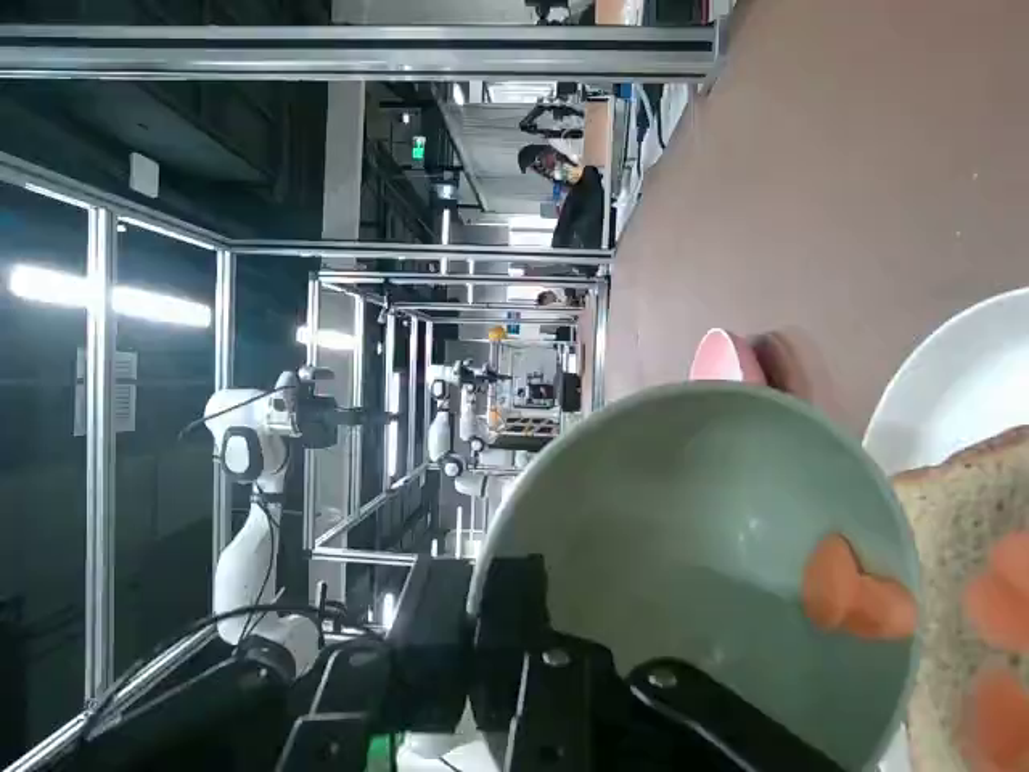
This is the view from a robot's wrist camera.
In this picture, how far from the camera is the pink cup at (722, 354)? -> 0.489 metres
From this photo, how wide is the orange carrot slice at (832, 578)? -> 0.013 metres
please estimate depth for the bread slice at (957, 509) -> 0.184 metres
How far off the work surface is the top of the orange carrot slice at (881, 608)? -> 0.071 metres
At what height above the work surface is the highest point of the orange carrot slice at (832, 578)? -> 0.078 metres
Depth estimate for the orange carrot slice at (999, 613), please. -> 0.166 metres
